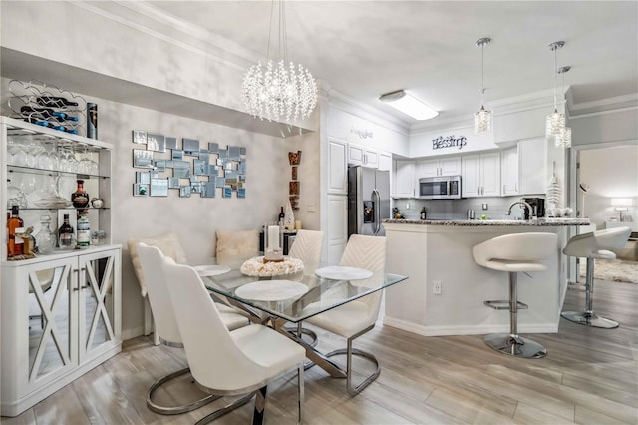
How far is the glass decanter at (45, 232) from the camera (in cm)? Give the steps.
Edges: (43, 215), (47, 253)
Actual size ≈ 27.9 cm
Size in the image = √((47 − 43)² + (253 − 215)²) = 38 px
Focal length ≈ 320 px
Depth = focal length × actual size / size in the image = 320 × 27.9 / 38 = 234.9 cm
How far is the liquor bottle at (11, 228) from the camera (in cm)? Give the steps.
Edges: (15, 204), (15, 255)
Actual size ≈ 30.8 cm
Size in the image = 255 − 204 = 51 px
Depth = focal length × actual size / size in the image = 320 × 30.8 / 51 = 193.3 cm
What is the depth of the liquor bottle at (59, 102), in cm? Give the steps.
Edges: (36, 100), (78, 103)
Actual size ≈ 31.3 cm
Size in the image = √((78 − 36)² + (103 − 100)²) = 42 px
Depth = focal length × actual size / size in the image = 320 × 31.3 / 42 = 238.5 cm
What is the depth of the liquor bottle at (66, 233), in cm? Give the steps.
Edges: (66, 214), (65, 249)
Actual size ≈ 26.2 cm
Size in the image = √((66 − 65)² + (249 − 214)²) = 35 px
Depth = focal length × actual size / size in the image = 320 × 26.2 / 35 = 239.5 cm
